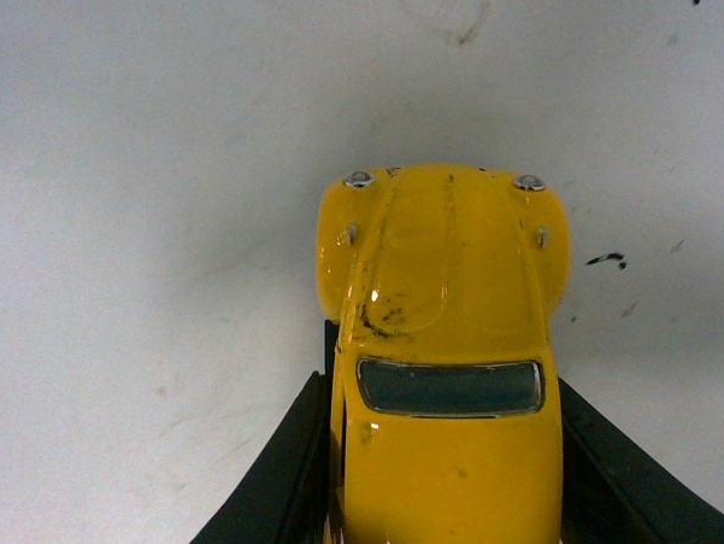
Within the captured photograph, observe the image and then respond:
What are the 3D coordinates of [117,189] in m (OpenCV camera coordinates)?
(-0.052, -0.018, 0.103)

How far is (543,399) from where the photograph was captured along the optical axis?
0.074 metres

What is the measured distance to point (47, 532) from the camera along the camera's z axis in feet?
0.350

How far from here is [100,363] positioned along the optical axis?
105 mm

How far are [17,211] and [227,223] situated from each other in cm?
4.4

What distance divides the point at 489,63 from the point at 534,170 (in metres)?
0.026

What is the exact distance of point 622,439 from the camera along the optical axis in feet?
0.229

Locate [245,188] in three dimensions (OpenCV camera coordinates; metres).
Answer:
(-0.025, -0.018, 0.105)

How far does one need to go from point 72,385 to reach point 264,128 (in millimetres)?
70

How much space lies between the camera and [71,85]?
10.1cm

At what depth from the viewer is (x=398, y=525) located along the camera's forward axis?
69 mm

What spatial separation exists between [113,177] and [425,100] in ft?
0.229

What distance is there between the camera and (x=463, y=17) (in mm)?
106

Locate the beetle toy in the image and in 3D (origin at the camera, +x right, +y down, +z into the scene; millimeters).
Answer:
(443, 341), at (13, 11, 77)

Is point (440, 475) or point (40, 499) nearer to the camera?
point (440, 475)

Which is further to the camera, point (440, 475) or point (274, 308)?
point (274, 308)

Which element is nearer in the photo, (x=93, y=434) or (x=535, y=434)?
(x=535, y=434)

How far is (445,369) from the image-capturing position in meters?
0.076
